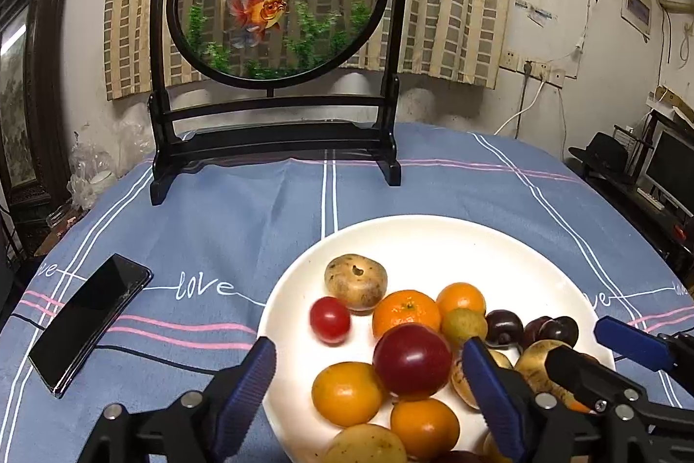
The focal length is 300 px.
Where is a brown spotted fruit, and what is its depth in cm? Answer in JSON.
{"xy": [355, 279], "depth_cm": 20.6}
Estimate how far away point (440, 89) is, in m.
0.943
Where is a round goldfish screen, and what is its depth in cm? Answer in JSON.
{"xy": [274, 14], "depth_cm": 27.9}
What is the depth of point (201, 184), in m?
0.358
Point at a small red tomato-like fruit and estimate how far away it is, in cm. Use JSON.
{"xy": [330, 318], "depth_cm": 18.5}
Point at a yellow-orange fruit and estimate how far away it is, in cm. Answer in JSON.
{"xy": [346, 395], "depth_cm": 13.6}
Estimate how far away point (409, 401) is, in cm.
14.1
